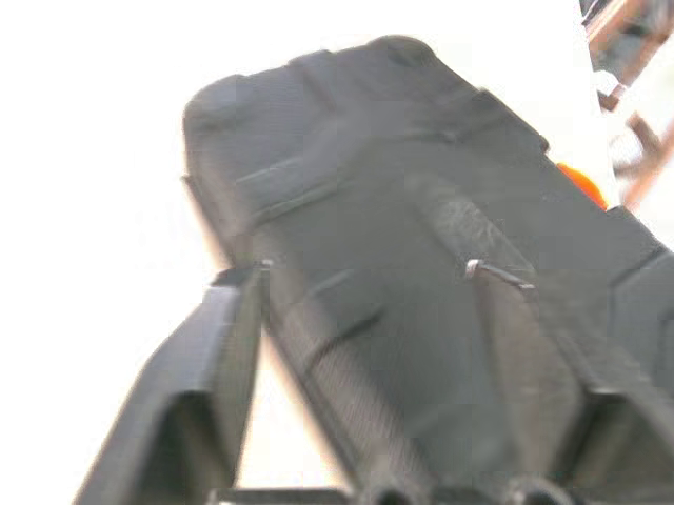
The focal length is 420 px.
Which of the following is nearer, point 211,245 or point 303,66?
point 211,245

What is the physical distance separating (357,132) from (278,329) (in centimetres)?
9.5

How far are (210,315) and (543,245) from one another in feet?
0.40

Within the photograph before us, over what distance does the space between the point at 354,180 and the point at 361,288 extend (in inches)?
2.01

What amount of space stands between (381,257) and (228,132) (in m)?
0.09

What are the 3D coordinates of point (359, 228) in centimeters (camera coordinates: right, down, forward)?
(0.9, -1.0, 16.3)

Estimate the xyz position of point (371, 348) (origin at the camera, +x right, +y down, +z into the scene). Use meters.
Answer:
(0.012, 0.030, 0.137)

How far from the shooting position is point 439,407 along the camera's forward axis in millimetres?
125

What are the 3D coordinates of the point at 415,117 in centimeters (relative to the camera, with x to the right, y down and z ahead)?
(3.8, -6.6, 19.8)

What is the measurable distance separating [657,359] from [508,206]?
7.3 cm

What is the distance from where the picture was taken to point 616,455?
7.7 centimetres

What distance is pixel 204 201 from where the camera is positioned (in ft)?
0.58

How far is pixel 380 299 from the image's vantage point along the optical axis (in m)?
0.15

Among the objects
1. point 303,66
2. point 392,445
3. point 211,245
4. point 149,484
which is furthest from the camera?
point 303,66

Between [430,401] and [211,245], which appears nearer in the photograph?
[430,401]

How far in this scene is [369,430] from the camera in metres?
0.13

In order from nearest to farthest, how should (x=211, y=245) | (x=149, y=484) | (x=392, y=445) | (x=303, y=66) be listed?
(x=149, y=484), (x=392, y=445), (x=211, y=245), (x=303, y=66)

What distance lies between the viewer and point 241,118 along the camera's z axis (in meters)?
0.18

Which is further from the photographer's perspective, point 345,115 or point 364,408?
point 345,115

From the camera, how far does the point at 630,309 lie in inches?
5.43

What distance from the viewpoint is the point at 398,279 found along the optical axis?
15.0cm

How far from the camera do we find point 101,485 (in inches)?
2.91

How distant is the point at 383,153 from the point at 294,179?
0.138ft
